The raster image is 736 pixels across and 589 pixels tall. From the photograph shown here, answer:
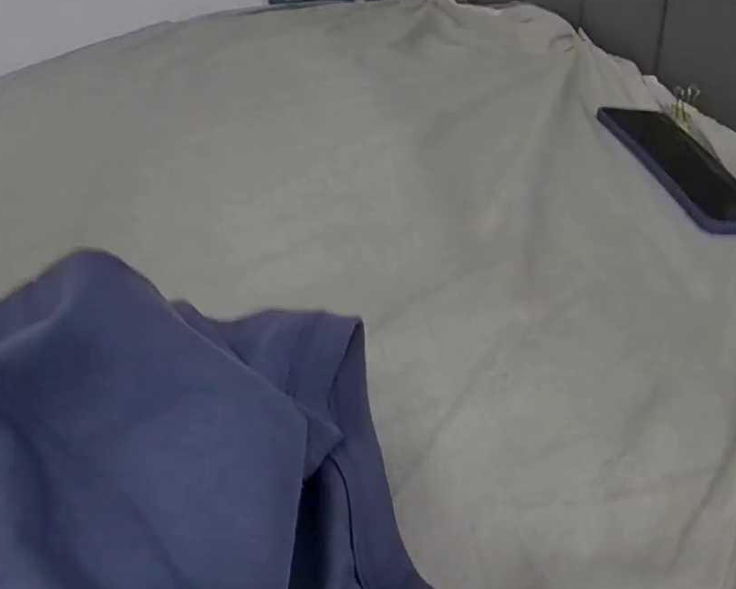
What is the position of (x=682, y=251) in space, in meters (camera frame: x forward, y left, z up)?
(0.283, -0.192, 0.036)

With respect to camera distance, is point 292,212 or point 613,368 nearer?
point 613,368

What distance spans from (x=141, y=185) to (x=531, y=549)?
307 mm

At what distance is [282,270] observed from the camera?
249 millimetres

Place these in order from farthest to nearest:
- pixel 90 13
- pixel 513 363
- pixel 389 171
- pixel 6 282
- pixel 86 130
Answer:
1. pixel 90 13
2. pixel 86 130
3. pixel 389 171
4. pixel 6 282
5. pixel 513 363

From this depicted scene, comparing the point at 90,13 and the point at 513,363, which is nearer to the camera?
the point at 513,363

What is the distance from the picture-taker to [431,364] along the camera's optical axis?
0.205m

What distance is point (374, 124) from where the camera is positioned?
1.226 feet

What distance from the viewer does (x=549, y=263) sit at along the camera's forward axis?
259 mm

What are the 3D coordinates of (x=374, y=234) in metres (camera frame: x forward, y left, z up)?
(0.270, -0.004, 0.031)

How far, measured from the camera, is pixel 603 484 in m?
0.167

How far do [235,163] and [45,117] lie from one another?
0.306 metres

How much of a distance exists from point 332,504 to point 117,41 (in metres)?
0.993

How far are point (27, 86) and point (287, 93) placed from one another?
50.2 cm

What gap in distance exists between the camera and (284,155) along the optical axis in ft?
1.114

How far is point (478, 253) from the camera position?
261 millimetres

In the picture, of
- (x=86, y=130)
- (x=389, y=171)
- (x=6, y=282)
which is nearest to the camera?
(x=6, y=282)

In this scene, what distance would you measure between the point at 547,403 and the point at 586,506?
0.146 ft

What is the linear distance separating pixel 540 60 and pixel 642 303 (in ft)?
1.280

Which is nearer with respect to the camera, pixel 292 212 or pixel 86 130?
pixel 292 212

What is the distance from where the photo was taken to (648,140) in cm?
38.4

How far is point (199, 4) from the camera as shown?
0.956m

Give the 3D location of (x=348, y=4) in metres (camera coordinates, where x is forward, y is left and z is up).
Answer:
(0.918, 0.012, 0.568)
